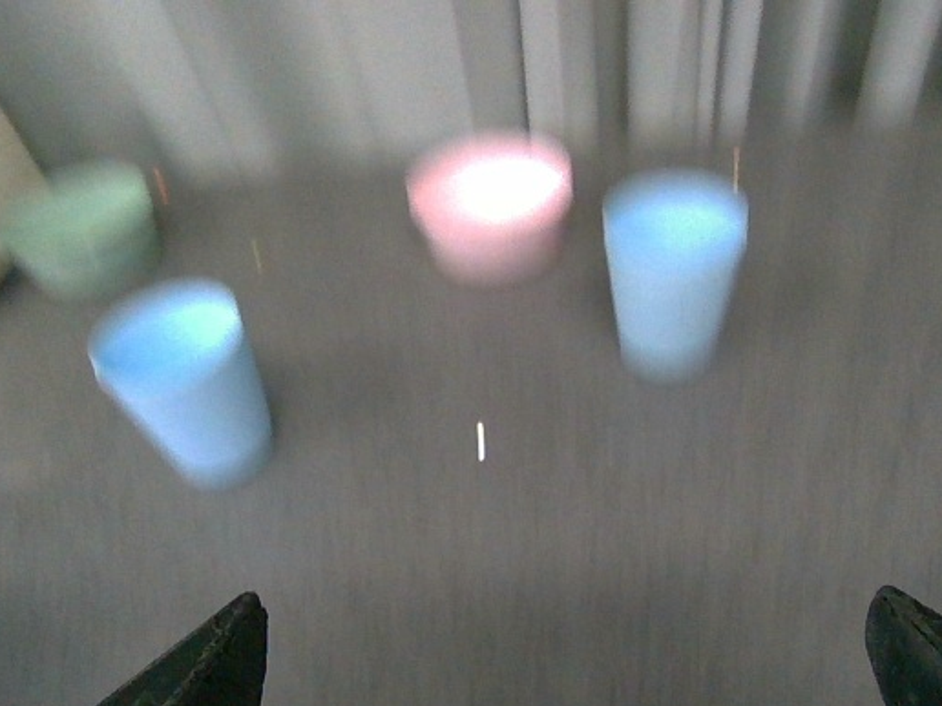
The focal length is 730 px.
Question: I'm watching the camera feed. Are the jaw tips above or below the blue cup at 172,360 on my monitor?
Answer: below

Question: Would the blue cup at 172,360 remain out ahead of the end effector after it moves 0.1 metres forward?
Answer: yes

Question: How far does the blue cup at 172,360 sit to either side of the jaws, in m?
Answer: 0.193 metres left

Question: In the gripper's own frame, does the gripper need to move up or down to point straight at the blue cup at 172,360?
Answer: down

